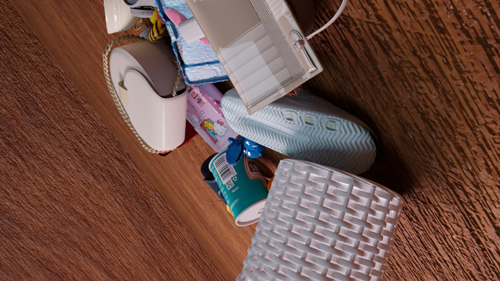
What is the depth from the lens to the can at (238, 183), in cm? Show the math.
Opposite edges: (220, 152), (257, 221)
Actual size across the view ≈ 17.0 cm
Apparent size = sqrt((257 - 220)^2 + (221 - 152)^2) = 78 px
Focal length ≈ 360 px
Depth = focal length * actual size / apparent size = 360 * 17.0 / 78 = 78.5 cm
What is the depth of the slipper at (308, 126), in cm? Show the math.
Opposite edges: (224, 93), (375, 158)
Actual size across the view ≈ 24.3 cm
Apparent size = sqrt((375 - 224)^2 + (158 - 93)^2) = 164 px
Depth = focal length * actual size / apparent size = 360 * 24.3 / 164 = 53.3 cm
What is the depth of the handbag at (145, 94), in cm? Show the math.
Opposite edges: (124, 35), (169, 152)
Actual size across the view ≈ 26.5 cm
Apparent size = sqrt((169 - 124)^2 + (152 - 35)^2) = 125 px
Depth = focal length * actual size / apparent size = 360 * 26.5 / 125 = 76.3 cm
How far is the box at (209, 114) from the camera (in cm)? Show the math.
Opposite edges: (195, 84), (221, 152)
Actual size across the view ≈ 15.2 cm
Apparent size = sqrt((221 - 195)^2 + (152 - 84)^2) = 73 px
Depth = focal length * actual size / apparent size = 360 * 15.2 / 73 = 75.0 cm
